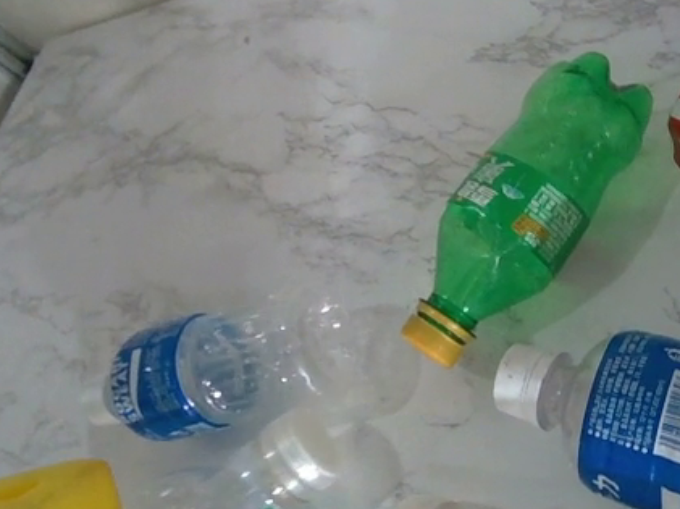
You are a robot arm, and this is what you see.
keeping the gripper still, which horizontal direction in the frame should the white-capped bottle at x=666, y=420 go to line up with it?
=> left
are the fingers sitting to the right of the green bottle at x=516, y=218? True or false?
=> false
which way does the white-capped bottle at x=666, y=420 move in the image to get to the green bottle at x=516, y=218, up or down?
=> up
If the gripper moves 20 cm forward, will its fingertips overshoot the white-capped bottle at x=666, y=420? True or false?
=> true
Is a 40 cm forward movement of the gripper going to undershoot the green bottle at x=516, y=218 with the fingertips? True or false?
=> false
